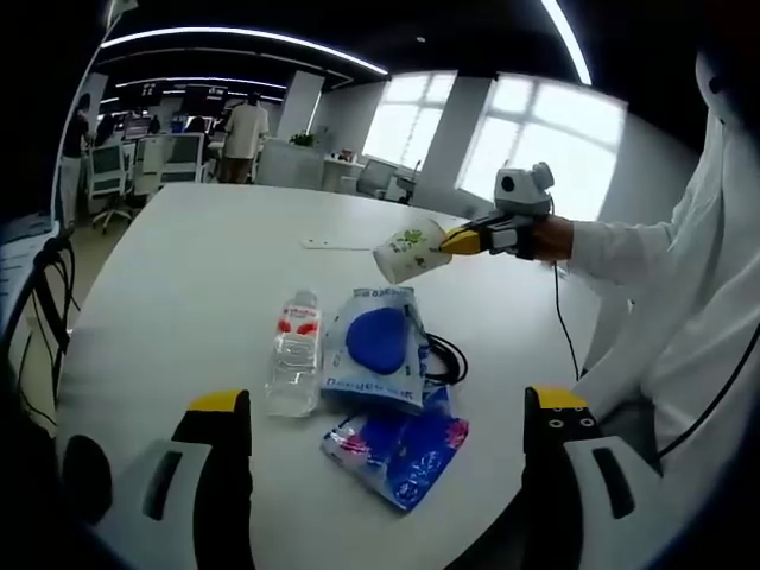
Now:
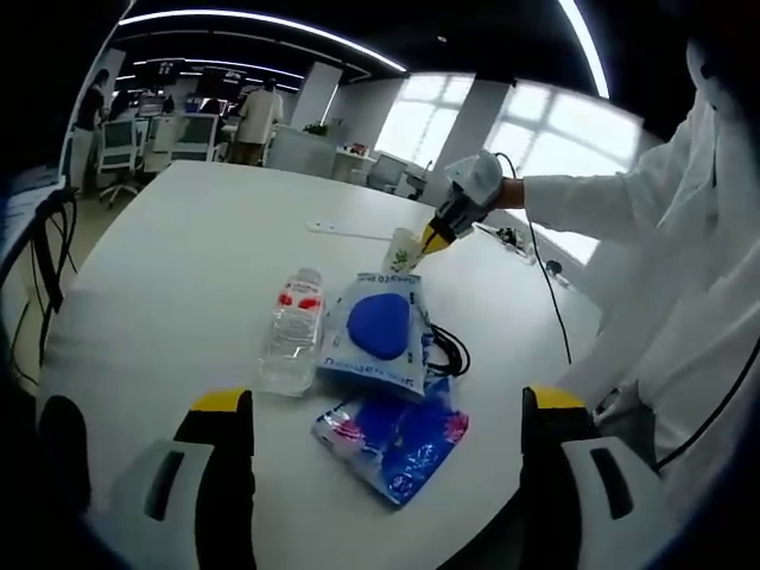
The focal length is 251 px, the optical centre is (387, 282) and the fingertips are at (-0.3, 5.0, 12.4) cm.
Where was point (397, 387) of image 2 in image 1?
[397, 401]
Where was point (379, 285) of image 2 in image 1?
[374, 300]
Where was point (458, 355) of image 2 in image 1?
[456, 362]
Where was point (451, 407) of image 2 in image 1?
[451, 415]
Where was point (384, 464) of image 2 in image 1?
[389, 474]
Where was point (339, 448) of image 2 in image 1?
[346, 462]
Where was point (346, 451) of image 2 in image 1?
[353, 464]
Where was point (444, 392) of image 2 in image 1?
[443, 401]
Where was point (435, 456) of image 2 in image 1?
[438, 462]
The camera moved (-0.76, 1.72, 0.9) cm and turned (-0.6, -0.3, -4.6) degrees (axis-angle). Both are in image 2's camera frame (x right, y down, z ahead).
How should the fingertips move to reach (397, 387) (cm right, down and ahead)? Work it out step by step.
Same point in image 1: (397, 401)
Lens distortion: too large to triangulate
Depth by eye ≈ 21.4 cm
Right of the camera ≈ 0.9 cm
Down from the camera ≈ 9.5 cm
From the fingertips = (right, down, depth) - fingertips = (0.9, 9.5, 21.4) - (-0.3, 5.0, 12.4) = (1.2, 4.5, 9.0) cm
Is that point where the fingertips would close? no
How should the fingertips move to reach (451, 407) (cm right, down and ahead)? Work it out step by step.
Same point in image 1: (451, 415)
Lens distortion: noticeable, but triangulation still works here
With the camera's turn undone = (451, 415) rotated by (0.6, 0.3, 4.6) degrees = (441, 417)
Parallax in x = 441 - 451 = -10 px
Pixels from centre = 441 - 387 = 54 px
Depth = (focal length · move right - pixels from centre · move ahead) / parallax = (251 · (-0.76) - 54 · 0.9) / (-10) = (-190.76 - 48.6) / (-10) = -239.36 / (-10) = 23.9 cm
Right of the camera ≈ 6.9 cm
Down from the camera ≈ 13.5 cm
From the fingertips = (right, down, depth) - fingertips = (6.9, 13.5, 23.9) - (-0.3, 5.0, 12.4) = (7.2, 8.5, 11.5) cm
Is that point where the fingertips would close? no
